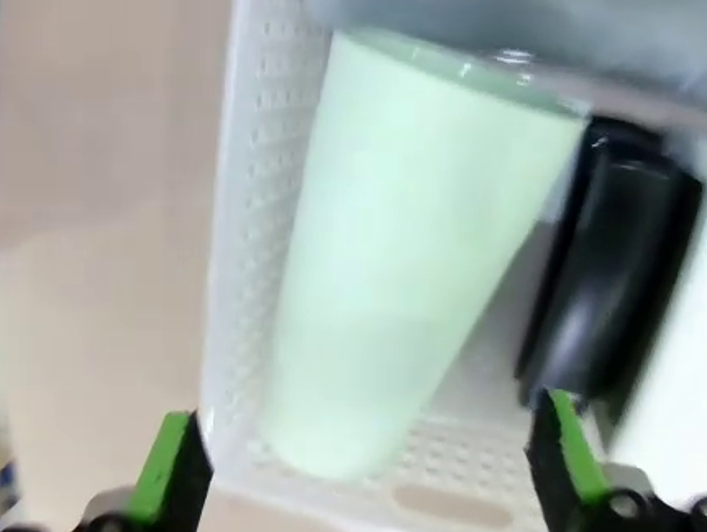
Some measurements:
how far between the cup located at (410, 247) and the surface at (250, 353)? 3.7 inches
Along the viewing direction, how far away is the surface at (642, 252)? 7.4 inches
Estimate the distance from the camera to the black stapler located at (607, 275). 7.7 inches
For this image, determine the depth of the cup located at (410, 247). 7.0 inches
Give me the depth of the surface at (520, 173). 6.5 inches
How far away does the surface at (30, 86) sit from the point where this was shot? 11.2 inches
